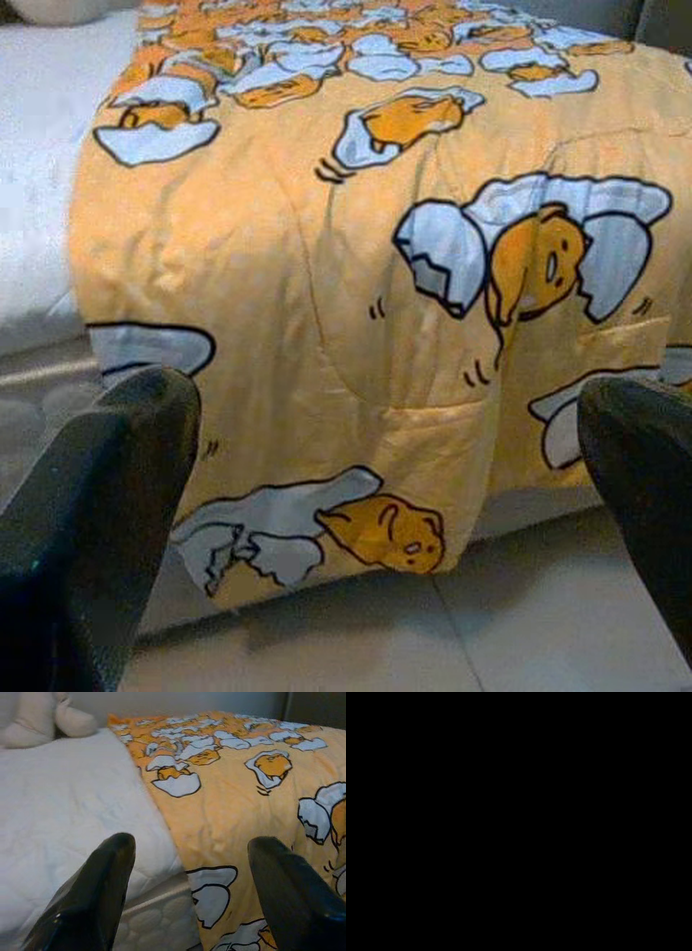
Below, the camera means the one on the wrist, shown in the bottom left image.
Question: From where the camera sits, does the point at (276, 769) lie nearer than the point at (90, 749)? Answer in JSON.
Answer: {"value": true}

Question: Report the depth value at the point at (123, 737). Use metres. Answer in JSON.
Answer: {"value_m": 1.088}

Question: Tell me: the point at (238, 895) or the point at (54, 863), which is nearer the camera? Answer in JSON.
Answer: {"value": "point at (54, 863)"}

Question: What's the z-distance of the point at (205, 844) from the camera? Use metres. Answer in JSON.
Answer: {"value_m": 0.446}

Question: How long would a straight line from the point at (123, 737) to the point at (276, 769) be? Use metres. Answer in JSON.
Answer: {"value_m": 0.769}

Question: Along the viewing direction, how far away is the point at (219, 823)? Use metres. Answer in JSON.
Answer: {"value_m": 0.467}

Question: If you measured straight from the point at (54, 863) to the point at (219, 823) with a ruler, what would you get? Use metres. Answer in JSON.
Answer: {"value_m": 0.337}

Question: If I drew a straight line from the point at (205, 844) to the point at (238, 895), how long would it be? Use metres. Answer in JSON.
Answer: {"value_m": 0.148}

